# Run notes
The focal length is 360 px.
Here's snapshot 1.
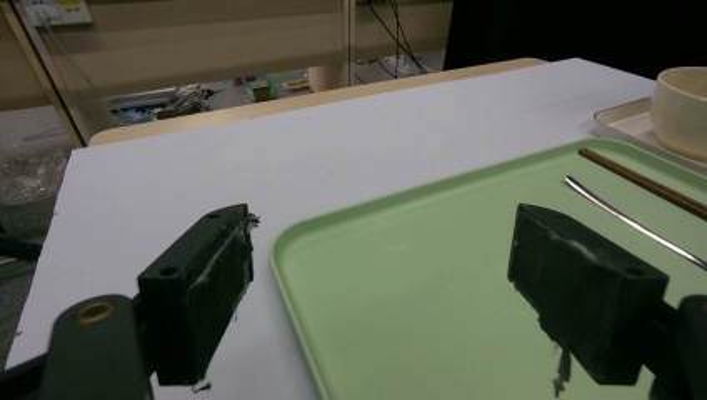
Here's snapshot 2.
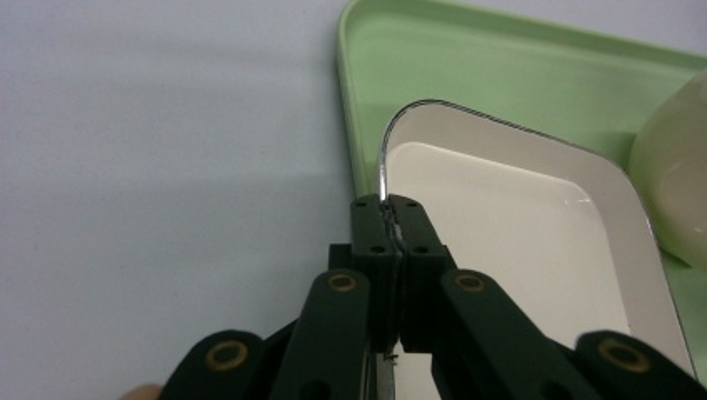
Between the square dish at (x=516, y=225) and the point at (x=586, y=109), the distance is 97 mm.
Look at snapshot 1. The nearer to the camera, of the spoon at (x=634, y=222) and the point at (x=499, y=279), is the point at (x=499, y=279).
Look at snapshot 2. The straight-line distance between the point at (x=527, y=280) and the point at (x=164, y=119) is 175 mm.
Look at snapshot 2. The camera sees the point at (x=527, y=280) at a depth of 176 mm.
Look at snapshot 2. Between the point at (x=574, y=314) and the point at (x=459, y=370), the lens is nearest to the point at (x=459, y=370).
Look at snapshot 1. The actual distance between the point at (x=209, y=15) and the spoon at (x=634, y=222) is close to 1595 mm.
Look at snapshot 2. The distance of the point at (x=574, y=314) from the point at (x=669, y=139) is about 103 mm.
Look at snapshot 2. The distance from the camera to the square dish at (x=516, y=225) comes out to 181 mm.
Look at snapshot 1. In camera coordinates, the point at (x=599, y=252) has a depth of 73 mm.
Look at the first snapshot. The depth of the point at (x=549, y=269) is 84 mm.
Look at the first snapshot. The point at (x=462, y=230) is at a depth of 286 mm.
